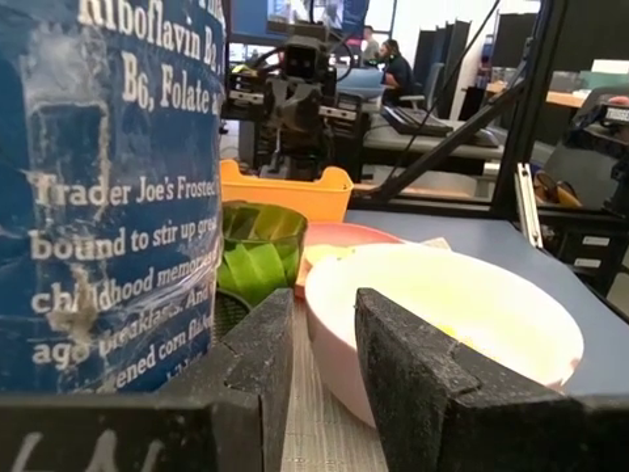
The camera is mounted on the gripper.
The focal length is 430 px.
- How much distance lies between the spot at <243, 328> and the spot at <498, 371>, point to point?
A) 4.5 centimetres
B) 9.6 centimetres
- A)
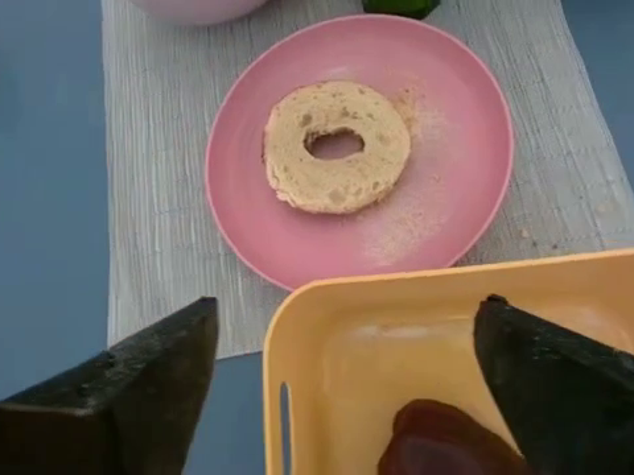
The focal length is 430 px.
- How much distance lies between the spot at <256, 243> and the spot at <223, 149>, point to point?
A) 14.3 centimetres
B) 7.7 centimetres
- B)
